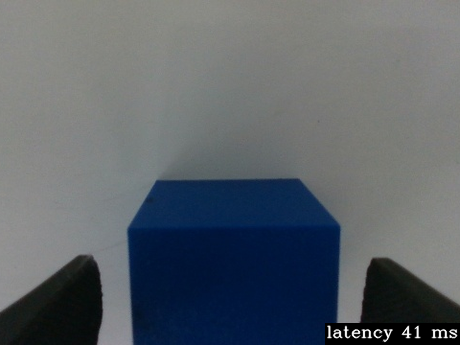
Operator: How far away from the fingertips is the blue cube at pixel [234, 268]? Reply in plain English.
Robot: The blue cube at pixel [234, 268] lies roughly 14 millimeters from the fingertips.
